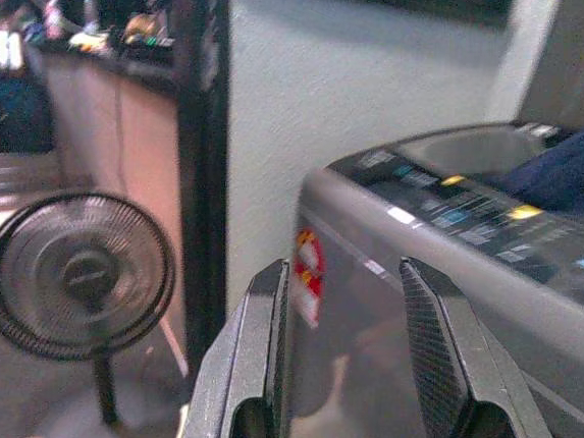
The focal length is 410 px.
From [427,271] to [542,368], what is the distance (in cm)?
22.1

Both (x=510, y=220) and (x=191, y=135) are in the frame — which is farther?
(x=191, y=135)

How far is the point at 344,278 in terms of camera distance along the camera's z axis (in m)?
0.446

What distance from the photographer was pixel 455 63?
0.747 m

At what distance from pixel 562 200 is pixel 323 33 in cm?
38.4

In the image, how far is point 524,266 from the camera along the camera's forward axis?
0.295 meters

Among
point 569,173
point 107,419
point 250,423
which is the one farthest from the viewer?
point 107,419

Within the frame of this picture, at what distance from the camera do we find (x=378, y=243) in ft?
1.278

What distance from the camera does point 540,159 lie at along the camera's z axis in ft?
1.681

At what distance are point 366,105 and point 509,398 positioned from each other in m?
0.662

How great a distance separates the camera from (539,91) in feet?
2.041

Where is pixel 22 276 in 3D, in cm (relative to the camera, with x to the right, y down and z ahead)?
(-50.8, 10.9, 79.9)

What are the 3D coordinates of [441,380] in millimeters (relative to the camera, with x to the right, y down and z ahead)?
(28, 31, 78)

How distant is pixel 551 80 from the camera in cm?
60.8

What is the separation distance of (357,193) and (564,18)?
447mm

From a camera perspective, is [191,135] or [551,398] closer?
[551,398]

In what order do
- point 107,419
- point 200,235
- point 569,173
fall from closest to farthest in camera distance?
1. point 569,173
2. point 200,235
3. point 107,419

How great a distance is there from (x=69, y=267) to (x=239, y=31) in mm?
577

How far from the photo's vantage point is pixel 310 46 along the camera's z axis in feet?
1.953

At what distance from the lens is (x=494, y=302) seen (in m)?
0.289

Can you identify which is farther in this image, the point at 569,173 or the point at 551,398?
the point at 569,173

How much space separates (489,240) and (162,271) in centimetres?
72.7

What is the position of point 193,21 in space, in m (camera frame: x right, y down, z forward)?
(-0.125, -0.250, 0.528)
